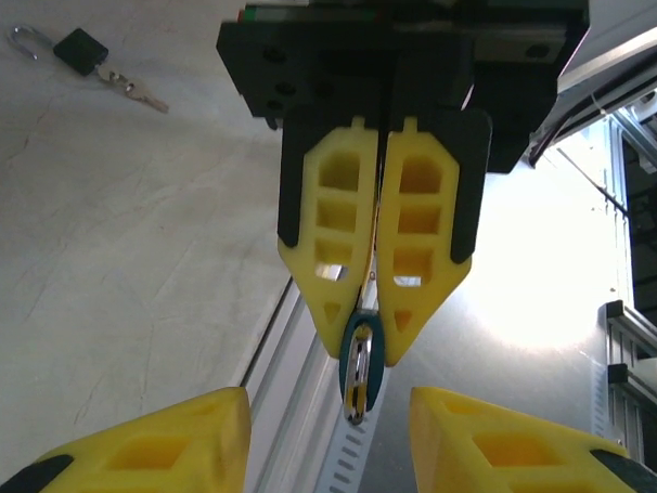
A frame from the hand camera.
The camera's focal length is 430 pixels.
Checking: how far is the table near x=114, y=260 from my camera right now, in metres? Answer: Approximately 0.324m.
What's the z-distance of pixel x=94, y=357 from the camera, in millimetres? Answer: Maybe 296mm.
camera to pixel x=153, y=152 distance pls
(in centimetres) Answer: 37.1cm.
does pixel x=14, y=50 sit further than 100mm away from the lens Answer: Yes
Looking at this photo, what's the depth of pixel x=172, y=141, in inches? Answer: It's about 15.1in away.
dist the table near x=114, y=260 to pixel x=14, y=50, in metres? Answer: Close to 0.190m.
